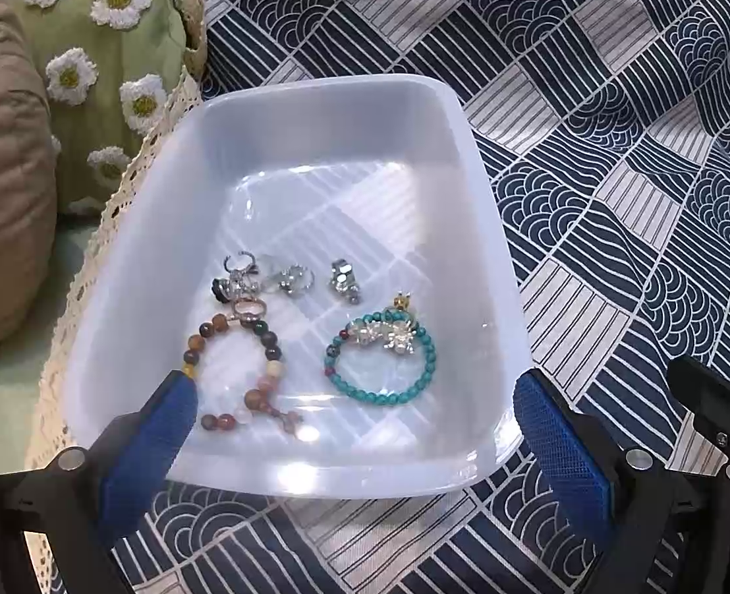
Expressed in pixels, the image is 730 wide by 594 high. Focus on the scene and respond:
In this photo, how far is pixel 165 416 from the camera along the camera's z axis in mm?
91

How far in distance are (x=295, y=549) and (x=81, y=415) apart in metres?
0.12

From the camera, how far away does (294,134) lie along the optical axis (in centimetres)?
30.9

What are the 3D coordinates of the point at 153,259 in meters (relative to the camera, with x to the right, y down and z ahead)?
(-0.128, -0.021, 0.220)

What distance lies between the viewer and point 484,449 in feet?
0.44

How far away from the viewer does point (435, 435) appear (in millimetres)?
204

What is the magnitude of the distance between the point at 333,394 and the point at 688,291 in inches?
10.29

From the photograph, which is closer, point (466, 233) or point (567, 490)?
point (567, 490)

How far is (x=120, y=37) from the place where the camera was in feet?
0.66

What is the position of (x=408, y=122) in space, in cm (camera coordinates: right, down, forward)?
(3.4, -13.5, 29.3)

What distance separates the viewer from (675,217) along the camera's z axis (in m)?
0.27

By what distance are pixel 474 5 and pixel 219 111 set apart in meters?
0.23

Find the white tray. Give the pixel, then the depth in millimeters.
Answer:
(279,473), 136 millimeters

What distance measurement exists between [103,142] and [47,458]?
0.24 m

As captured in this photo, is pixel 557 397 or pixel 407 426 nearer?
pixel 557 397

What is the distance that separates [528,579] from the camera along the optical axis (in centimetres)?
15.5

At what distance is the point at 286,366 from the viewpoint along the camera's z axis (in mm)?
232

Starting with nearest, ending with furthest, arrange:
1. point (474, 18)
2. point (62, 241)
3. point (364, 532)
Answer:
point (364, 532), point (474, 18), point (62, 241)
